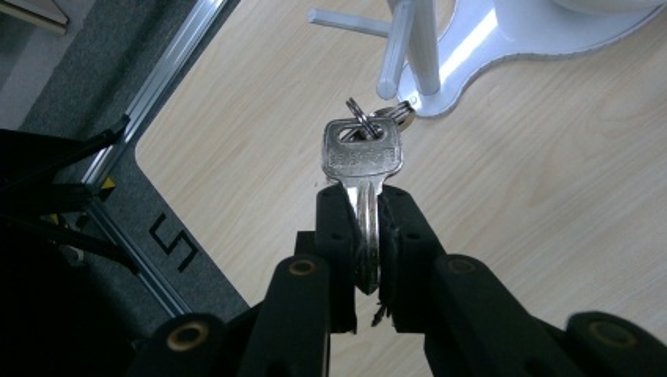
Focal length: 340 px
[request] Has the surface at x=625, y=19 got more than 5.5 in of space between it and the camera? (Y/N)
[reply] Y
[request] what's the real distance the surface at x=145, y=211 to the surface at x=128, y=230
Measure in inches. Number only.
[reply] 4.2
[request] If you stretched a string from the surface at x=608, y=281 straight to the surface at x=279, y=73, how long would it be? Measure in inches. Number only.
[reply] 14.1
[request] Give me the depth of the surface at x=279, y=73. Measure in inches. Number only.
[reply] 14.2
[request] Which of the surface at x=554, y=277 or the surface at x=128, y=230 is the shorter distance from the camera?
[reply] surface at x=554, y=277
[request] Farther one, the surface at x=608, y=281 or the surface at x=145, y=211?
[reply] surface at x=145, y=211
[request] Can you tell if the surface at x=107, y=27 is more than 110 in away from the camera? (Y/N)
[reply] N
